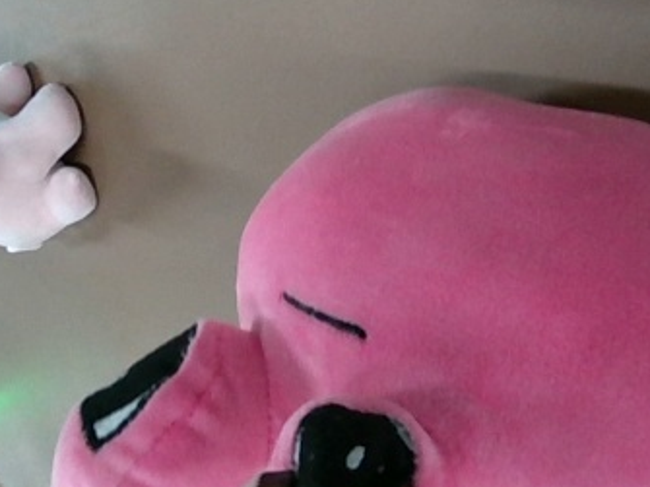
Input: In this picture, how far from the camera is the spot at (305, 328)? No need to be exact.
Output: Approximately 7 inches
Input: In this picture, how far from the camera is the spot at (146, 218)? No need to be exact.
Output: Approximately 20 inches
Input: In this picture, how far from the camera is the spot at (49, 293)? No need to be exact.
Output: Approximately 26 inches
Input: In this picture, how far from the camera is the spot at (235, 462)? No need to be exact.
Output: Approximately 7 inches
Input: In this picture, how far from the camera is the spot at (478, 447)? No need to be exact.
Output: Approximately 6 inches
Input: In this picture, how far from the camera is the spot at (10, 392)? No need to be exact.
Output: Approximately 33 inches
